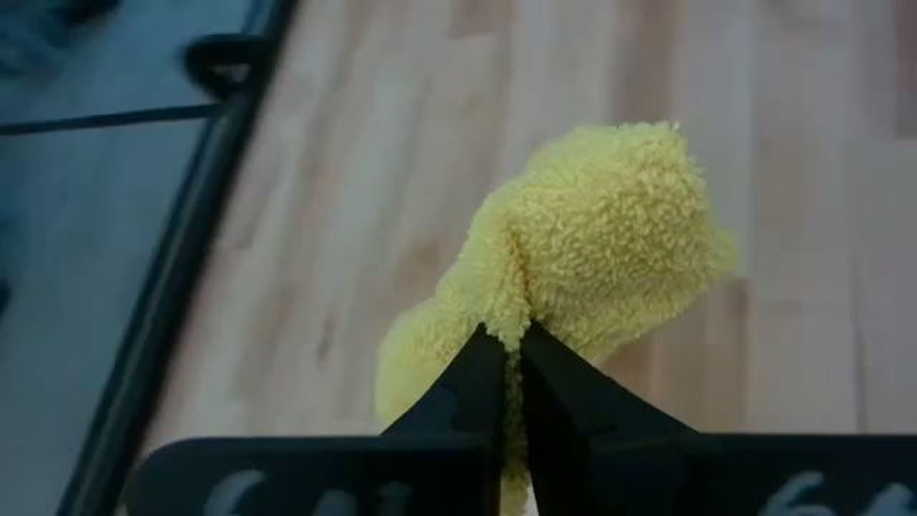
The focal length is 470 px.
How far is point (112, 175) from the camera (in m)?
2.04
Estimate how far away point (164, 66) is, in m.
2.17
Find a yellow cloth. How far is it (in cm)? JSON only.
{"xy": [596, 248], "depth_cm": 10.6}
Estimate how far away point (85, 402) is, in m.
1.64
